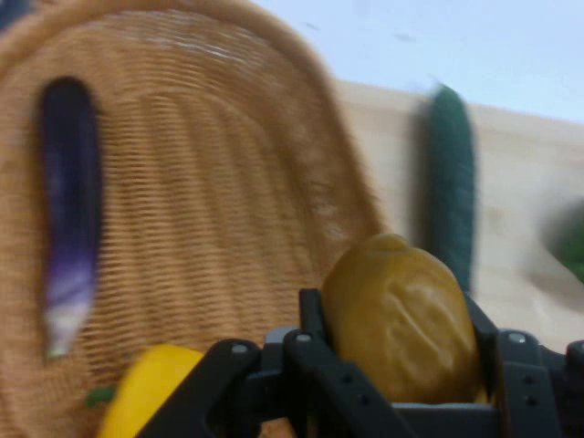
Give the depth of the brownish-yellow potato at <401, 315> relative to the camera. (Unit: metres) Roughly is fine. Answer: Approx. 0.14 metres
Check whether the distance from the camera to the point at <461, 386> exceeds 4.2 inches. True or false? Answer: True
